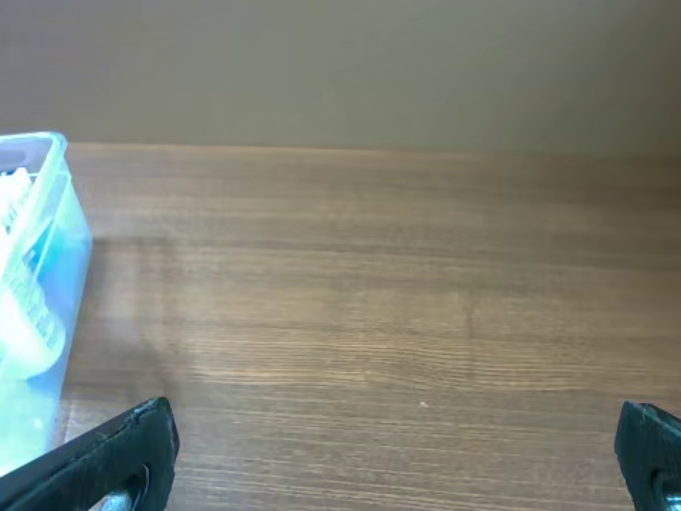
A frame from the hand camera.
What's the distance from the claw tips to the container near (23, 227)? In metres, please. No need to be exact.
Answer:
0.29
